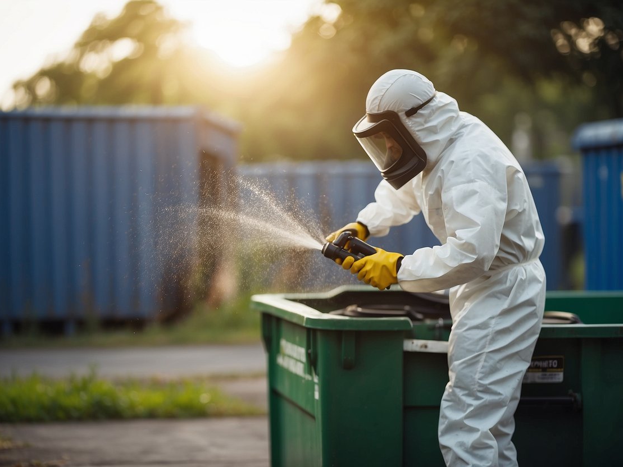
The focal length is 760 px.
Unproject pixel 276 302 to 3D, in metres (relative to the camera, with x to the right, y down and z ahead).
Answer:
(-0.17, 0.33, 3.63)

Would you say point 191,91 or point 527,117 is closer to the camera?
point 191,91

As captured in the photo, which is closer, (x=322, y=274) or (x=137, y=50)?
(x=322, y=274)

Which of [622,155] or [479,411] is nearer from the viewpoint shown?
[479,411]

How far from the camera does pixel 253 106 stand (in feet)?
76.6

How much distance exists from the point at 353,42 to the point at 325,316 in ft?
52.2

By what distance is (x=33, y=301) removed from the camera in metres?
9.32

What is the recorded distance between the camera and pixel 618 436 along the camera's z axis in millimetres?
2954

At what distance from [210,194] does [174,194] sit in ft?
0.62

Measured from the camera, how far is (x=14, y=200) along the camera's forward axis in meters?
9.41

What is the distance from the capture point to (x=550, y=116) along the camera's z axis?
1203 inches

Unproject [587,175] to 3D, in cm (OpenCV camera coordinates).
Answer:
(351, -74, 965)

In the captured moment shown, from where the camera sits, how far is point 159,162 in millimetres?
9457

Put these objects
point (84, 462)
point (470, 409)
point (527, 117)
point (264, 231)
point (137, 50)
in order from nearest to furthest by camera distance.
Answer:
point (470, 409) → point (264, 231) → point (84, 462) → point (137, 50) → point (527, 117)

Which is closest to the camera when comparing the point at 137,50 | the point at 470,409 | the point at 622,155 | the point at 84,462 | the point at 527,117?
the point at 470,409

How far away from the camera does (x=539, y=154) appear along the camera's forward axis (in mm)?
34140

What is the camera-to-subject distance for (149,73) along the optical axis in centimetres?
2088

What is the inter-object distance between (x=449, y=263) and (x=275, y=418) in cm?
159

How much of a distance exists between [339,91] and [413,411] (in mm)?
17399

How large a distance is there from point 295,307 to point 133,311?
6551 millimetres

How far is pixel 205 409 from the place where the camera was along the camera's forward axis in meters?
5.72

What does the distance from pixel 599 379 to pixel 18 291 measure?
7.92 metres

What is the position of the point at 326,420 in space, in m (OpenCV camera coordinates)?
(0.06, 0.71, 2.88)
